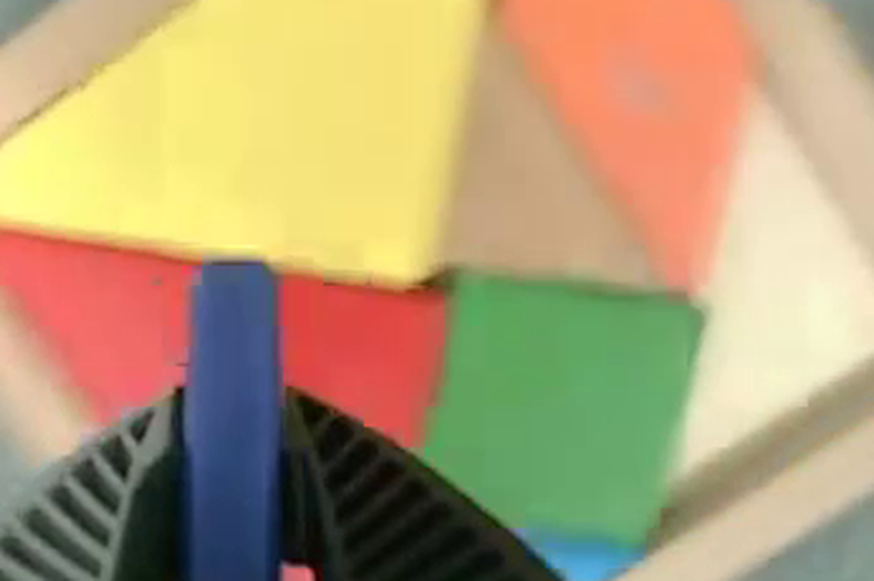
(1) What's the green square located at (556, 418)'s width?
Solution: I'd put it at 3.0 cm.
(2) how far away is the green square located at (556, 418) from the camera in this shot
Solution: It's about 14.5 cm away.
